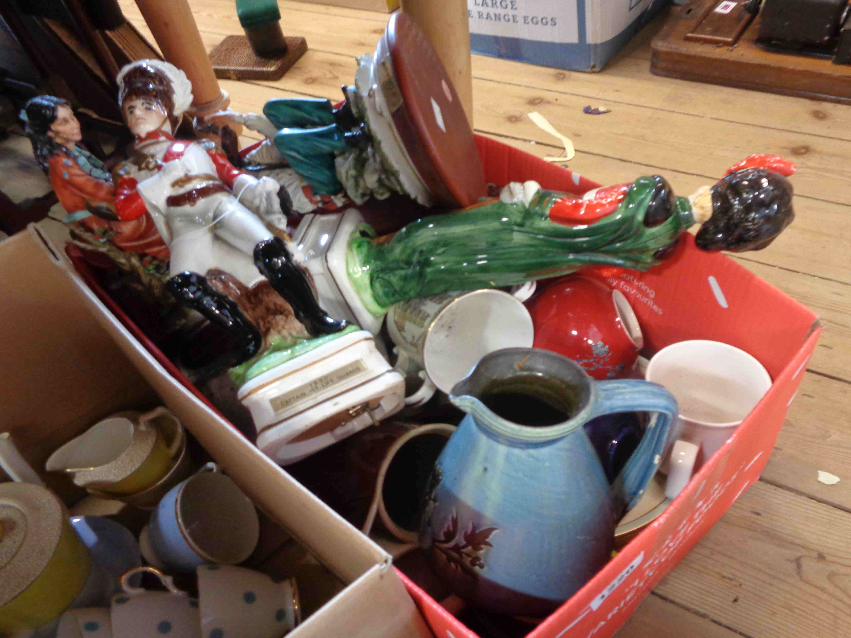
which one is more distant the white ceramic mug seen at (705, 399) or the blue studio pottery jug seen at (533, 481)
Farther: the white ceramic mug
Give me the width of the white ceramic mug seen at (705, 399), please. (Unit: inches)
I'd estimate 2.5 inches.
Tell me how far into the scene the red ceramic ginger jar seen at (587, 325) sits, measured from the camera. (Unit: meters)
Around 0.479 meters.
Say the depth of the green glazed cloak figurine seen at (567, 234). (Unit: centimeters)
Depth: 44.9 centimeters.
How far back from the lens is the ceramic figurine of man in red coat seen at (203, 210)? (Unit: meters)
I'd say 0.430 meters.
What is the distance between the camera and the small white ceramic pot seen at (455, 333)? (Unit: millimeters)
About 512 millimeters from the camera.
